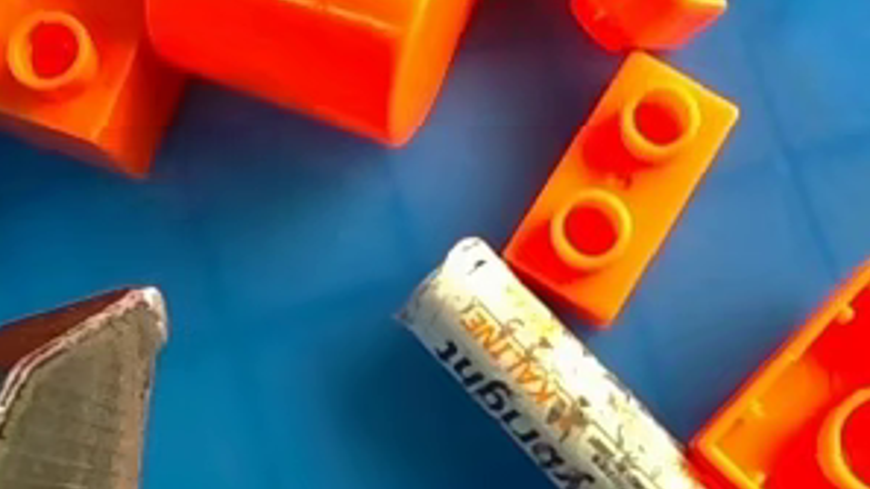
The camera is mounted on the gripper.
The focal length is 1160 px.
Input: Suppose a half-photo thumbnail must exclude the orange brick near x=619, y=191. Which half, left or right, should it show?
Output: left
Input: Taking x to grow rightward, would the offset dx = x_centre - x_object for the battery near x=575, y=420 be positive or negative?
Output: negative
